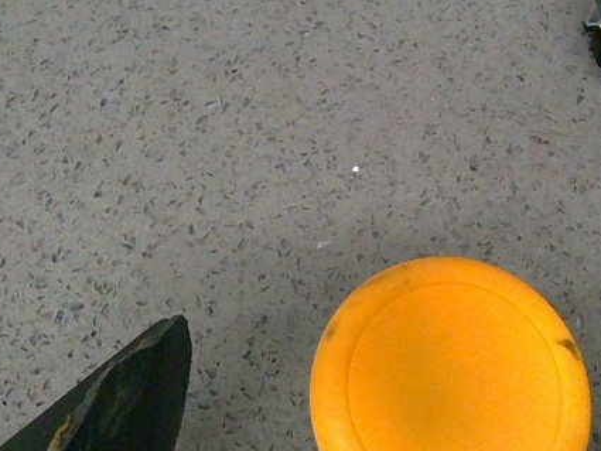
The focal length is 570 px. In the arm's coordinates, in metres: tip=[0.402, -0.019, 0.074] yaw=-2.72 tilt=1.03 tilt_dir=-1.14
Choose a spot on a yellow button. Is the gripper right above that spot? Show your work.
Yellow button: pixel (451, 413)
Where the gripper would land: (418, 312)
Error right in the picture ≈ 0.002 m
Error up in the picture ≈ -0.021 m
Picture right, in the arm's axes = (cos(yaw), sin(yaw)) = (cos(-2.72), sin(-2.72)) = (-0.912, -0.409)
Picture up, in the arm's axes = (-sin(yaw), cos(yaw)) = (0.409, -0.912)
Move = error right × picture right + error up × picture up = 0.002 × (-0.912, -0.409) + (-0.021) × (0.409, -0.912) = (-0.010, 0.018) m
Target = tip + move = (0.402, -0.019) + (-0.010, 0.018) = (0.392, -0.001) m
Length of the move = √((-0.010)² + 0.018²) = 0.021 m
Lined up (within 0.02 m)? 0.021 ≥ 0.02, so no
